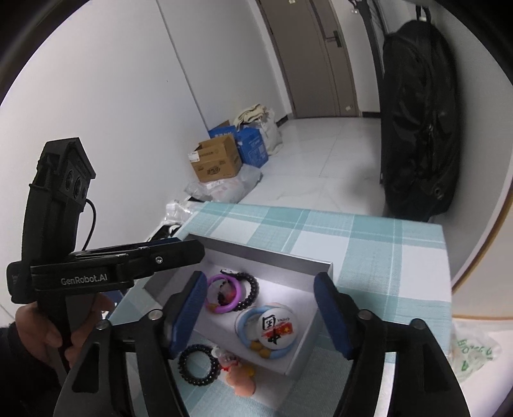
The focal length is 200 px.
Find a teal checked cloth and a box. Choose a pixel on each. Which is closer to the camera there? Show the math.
Teal checked cloth: at (391, 264), depth ~ 19.2 cm
Box: at (216, 159), depth ~ 109.1 cm
Depths: 19.2 < 109.1
Closer: teal checked cloth
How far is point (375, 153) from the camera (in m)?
1.191
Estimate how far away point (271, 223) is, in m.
0.311
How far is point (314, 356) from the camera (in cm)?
14.8
